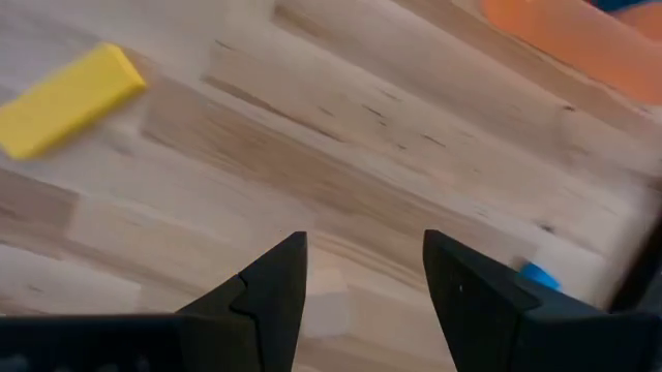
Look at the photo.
Operator: Depth estimate for the orange tub at 579,47, please.
A) 0.23 m B) 0.07 m C) 0.04 m D) 0.12 m
Robot: A)
Operator: Depth estimate for the yellow bar at 67,100, please.
A) 0.08 m B) 0.17 m
Robot: B)
Operator: Depth estimate for the spot at pixel 532,273, please.
A) 0.13 m B) 0.25 m
Robot: B)
Operator: Depth estimate for the spot at pixel 4,40, please.
A) 0.09 m B) 0.18 m
Robot: B)
Operator: Depth estimate for the spot at pixel 637,260, please.
A) 0.27 m B) 0.45 m C) 0.73 m D) 1.19 m
Robot: A)
Operator: Depth estimate for the spot at pixel 91,167, please.
A) 0.67 m B) 0.36 m C) 0.20 m D) 1.24 m
Robot: C)
Operator: How much distance lies between the orange tub at 579,47 and the yellow bar at 67,100, point to point?
A) 0.32 m B) 0.67 m
Robot: A)
Operator: Work out how far the spot at pixel 456,41 is from the camera's viewpoint.
A) 0.14 m B) 0.10 m C) 0.22 m
Robot: C)
